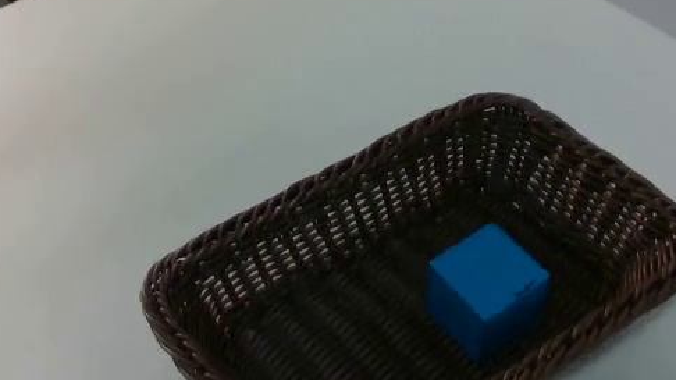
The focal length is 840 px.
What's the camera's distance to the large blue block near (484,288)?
In this image, the depth of the large blue block near (484,288) is roughly 47.9 cm.

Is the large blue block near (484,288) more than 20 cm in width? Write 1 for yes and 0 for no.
0

